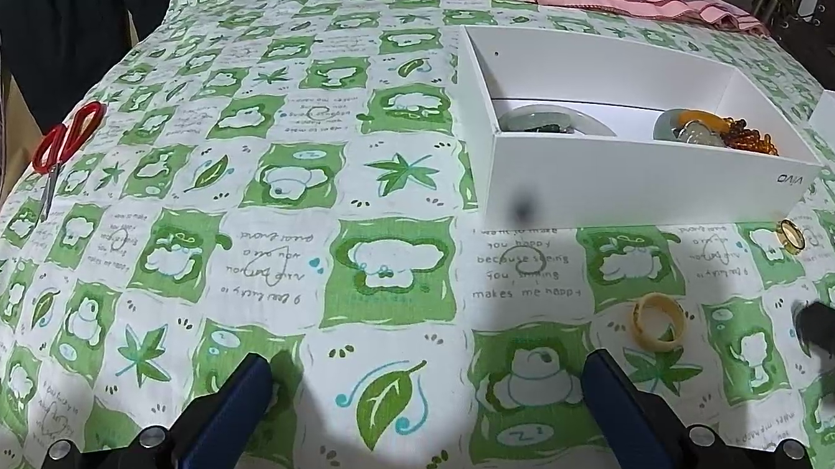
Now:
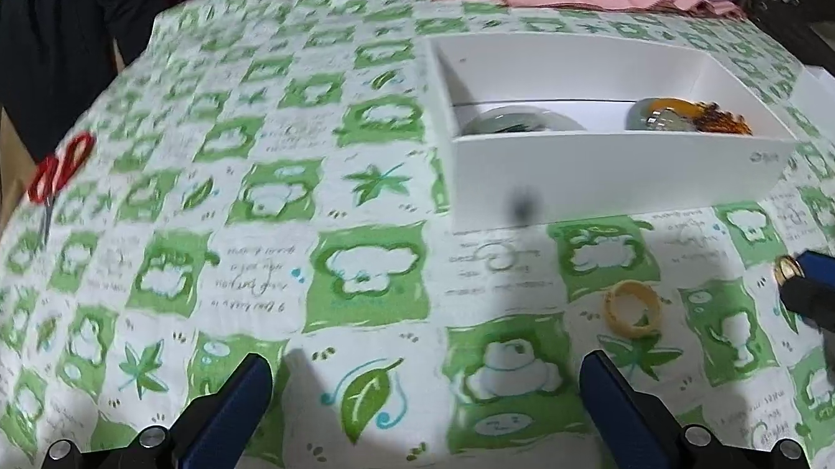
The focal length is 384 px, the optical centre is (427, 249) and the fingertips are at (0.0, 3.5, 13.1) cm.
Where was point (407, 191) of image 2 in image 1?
[434, 184]
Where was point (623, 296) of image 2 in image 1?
[650, 309]
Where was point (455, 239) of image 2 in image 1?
[483, 238]
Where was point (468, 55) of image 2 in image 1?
[501, 49]
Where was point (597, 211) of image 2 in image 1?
[624, 220]
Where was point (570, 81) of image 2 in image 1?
[601, 85]
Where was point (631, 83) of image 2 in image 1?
[660, 92]
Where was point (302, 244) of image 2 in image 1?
[321, 233]
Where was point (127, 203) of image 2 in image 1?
[135, 178]
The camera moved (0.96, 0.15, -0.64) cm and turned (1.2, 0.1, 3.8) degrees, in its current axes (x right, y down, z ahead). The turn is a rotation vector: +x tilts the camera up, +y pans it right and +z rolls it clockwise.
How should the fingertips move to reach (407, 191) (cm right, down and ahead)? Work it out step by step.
Same point in image 1: (434, 184)
Lens distortion: small
Corrected for the turn = (434, 184) rotated by (-1.2, -0.1, -3.8) degrees = (429, 192)
Disparity in x = 429 - 407 = 22 px
Pixels from centre = 429 - 427 = 2 px
Depth = (focal length · move right - pixels from centre · move ahead) / disparity = (384 · 0.96 - 2 · (-0.64)) / 22 = (368.64 - (-1.28)) / 22 = 369.92 / 22 = 16.8 cm
Right of the camera = (x - centre x) · depth / focal length = (407 - 427) · 16.8 / 384 = -0.9 cm
Down from the camera = (y - centre y) · depth / focal length = (191 - 249) · 16.8 / 384 = -2.5 cm
Offset = (right, down, depth) - fingertips = (-0.9, -2.5, 16.8) - (0.0, 3.5, 13.1) = (-0.9, -6.0, 3.7) cm
Between the fingers? no
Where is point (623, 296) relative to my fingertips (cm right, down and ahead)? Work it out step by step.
Same point in image 1: (650, 309)
Lens distortion: too large to triangulate
Depth by eye ≈ 12.8 cm
Right of the camera ≈ 7.2 cm
Down from the camera ≈ 1.7 cm
Offset = (right, down, depth) - fingertips = (7.2, 1.7, 12.8) - (0.0, 3.5, 13.1) = (7.2, -1.8, -0.3) cm
Between the fingers? no
